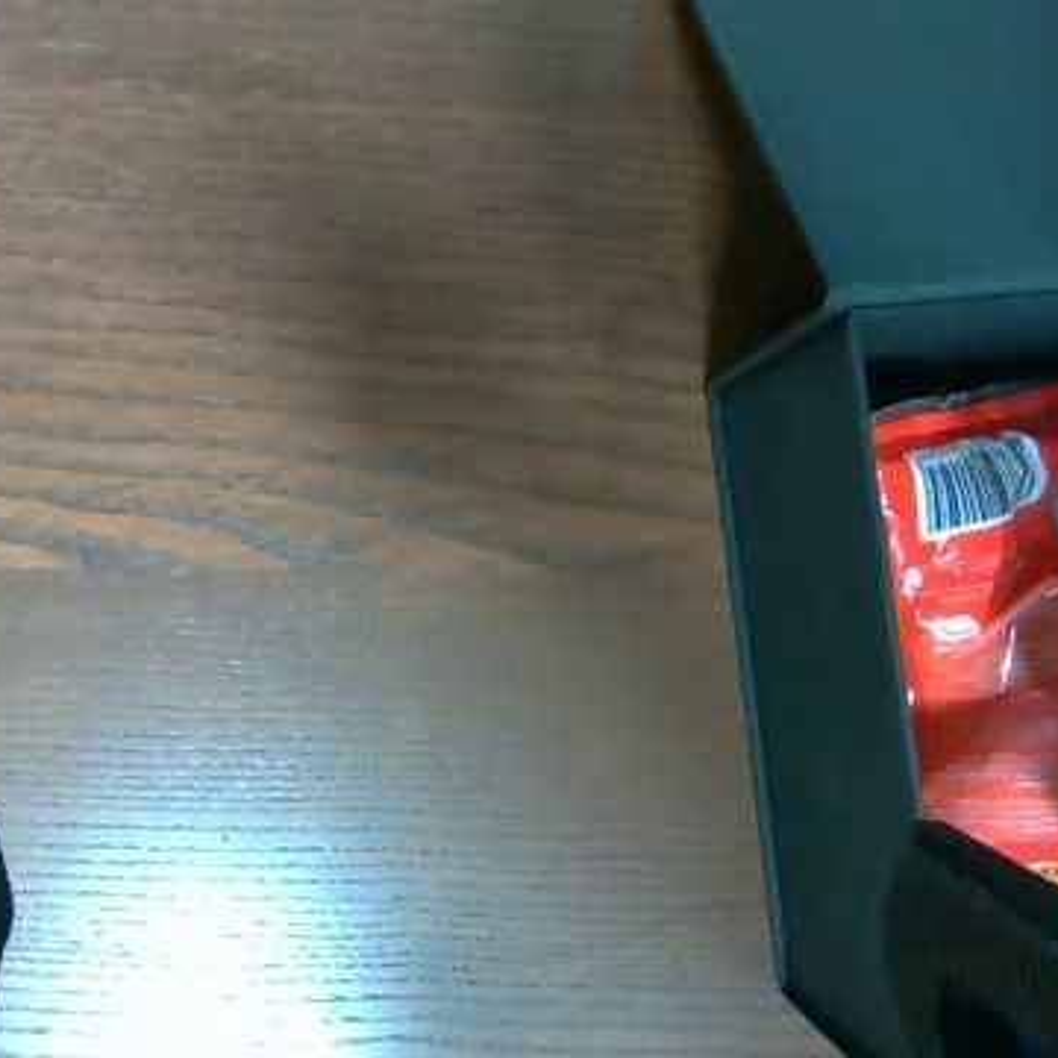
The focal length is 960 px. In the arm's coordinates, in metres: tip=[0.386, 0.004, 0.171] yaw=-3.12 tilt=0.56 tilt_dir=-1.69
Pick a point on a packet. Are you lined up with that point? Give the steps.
Packet: pixel (1038, 539)
Where the gripper would land: (377, 714)
Gap right in the picture ≈ 0.158 m
Gap up in the picture ≈ 0.048 m
Picture right, in the arm's axes = (cos(yaw), sin(yaw)) = (cos(-3.12), sin(-3.12)) = (-1.000, -0.022)
Picture up, in the arm's axes = (-sin(yaw), cos(yaw)) = (0.022, -1.000)
Move = gap right * picture right + gap up * picture up = 0.158 * (-1.000, -0.022) + 0.048 * (0.022, -1.000) = (-0.157, -0.051) m
Goal = tip + move = (0.386, 0.004) + (-0.157, -0.051) = (0.229, -0.047) m
Distance to move = sqrt((-0.157)^2 + (-0.051)^2) = 0.165 m
Lined up (within 0.02 m)? 0.165 >= 0.02, so no
